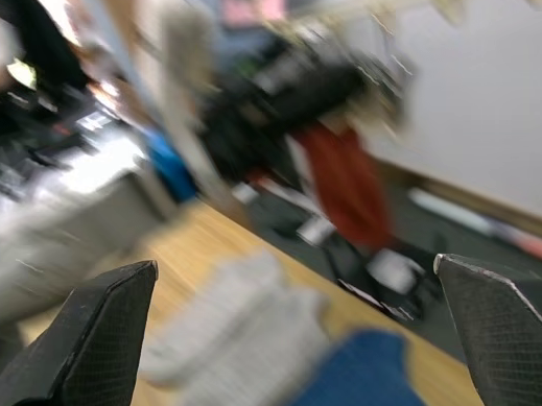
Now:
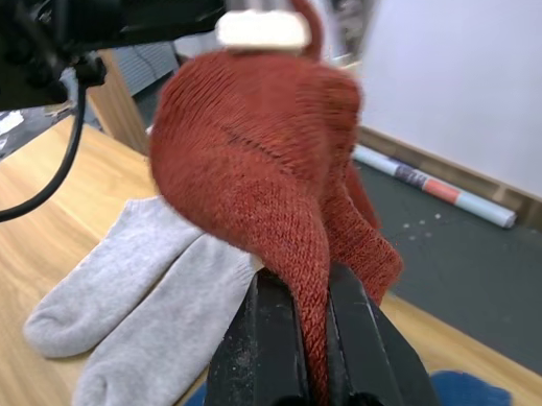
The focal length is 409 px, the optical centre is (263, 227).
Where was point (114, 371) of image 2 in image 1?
[203, 399]
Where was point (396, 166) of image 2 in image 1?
[489, 224]
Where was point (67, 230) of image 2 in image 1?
[172, 283]
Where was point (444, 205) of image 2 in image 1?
out of view
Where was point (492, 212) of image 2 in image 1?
out of view
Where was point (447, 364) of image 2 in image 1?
out of view
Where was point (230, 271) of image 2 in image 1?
[298, 323]
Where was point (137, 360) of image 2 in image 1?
[219, 392]
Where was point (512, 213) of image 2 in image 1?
out of view
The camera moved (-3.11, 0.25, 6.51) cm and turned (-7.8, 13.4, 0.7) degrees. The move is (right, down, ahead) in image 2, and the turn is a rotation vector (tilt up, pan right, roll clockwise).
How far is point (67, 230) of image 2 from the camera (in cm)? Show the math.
In image 1: (172, 283)
Lens distortion: small
Without the rotation = (172, 283) rotated by (7.8, -13.4, -0.7) degrees = (66, 231)
Disparity in x = 66 - 67 = -1 px, too small to triangulate
Depth: about 40.2 cm
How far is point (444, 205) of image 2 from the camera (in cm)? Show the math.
In image 1: out of view, so can't triangulate
Depth: about 115.1 cm
